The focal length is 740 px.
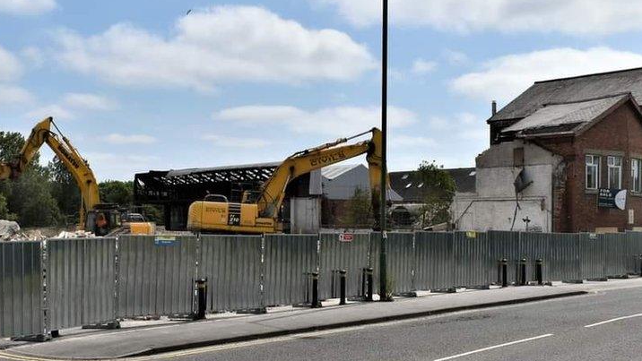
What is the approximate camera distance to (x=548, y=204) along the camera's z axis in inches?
1673

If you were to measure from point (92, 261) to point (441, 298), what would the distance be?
11.1 metres

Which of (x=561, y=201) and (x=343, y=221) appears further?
(x=343, y=221)

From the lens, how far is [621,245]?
34349mm

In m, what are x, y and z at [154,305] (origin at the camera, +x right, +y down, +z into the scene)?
(-3.58, 2.70, 15.88)

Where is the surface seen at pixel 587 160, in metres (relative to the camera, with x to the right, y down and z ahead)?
(15.25, -1.12, 42.81)

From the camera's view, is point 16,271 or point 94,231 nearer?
point 16,271

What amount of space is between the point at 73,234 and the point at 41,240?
19842 millimetres

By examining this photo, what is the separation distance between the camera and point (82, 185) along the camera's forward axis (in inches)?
1464

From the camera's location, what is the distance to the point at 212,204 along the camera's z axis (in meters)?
30.6

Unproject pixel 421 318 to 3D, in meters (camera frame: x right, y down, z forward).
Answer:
(2.47, 3.38, 18.19)

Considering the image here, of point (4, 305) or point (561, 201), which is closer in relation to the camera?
point (4, 305)

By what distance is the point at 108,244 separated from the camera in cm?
1503

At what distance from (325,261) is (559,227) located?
2583 cm

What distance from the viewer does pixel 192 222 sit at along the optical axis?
30.4 m

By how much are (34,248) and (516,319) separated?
11.0 m

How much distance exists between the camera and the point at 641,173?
46.7m

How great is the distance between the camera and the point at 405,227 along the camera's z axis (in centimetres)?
5788

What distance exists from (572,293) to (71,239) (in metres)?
17.4

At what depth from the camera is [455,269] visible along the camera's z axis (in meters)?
24.8

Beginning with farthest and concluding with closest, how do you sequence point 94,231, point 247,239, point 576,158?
point 576,158
point 94,231
point 247,239

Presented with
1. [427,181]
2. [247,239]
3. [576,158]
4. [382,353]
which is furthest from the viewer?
[427,181]

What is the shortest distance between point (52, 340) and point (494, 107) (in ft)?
174
